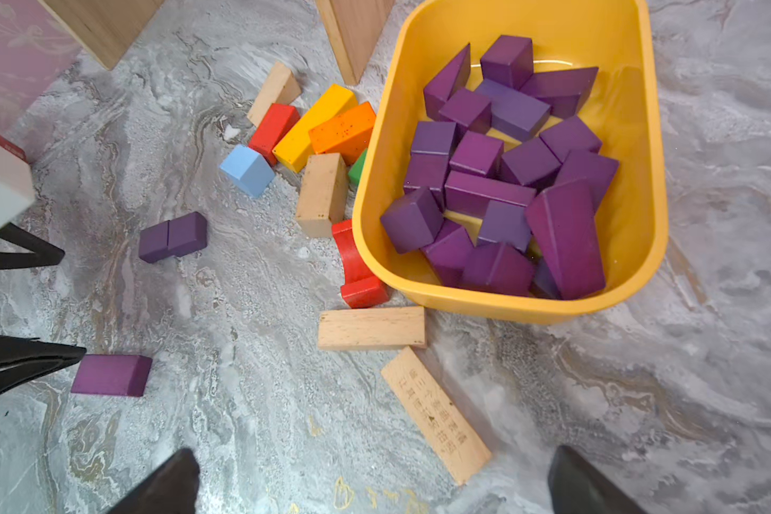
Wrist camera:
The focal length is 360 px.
Sweeping across the picture rightward, which of the purple brick at (x=107, y=373) or the purple cube at (x=411, y=219) gets touched first? the purple brick
After rotating the image a quarter turn to the left, would the purple brick at (x=107, y=373) sit below or above the purple cube at (x=411, y=219)? below
If the image is covered over from the top downward, is the purple cube at (x=411, y=219) hidden before the purple brick at (x=107, y=373)? yes
